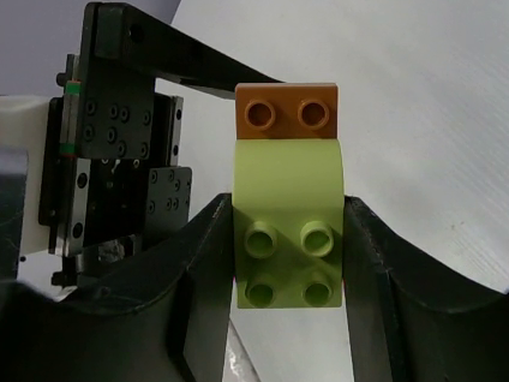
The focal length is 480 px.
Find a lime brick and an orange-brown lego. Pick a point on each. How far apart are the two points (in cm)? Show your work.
Lime brick: at (288, 181), depth: about 13.3 cm
Orange-brown lego: at (273, 111), depth: about 14.2 cm
Gap across the image: about 2.1 cm
Depth gap = 14.2 - 13.3 = 0.9 cm
Total distance = sqrt(gap across the image^2 + depth gap^2) = sqrt(2.1^2 + 0.9^2) = 2.3 cm
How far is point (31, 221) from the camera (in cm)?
17.6
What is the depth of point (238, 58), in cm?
55.4
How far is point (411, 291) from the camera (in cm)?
7.2
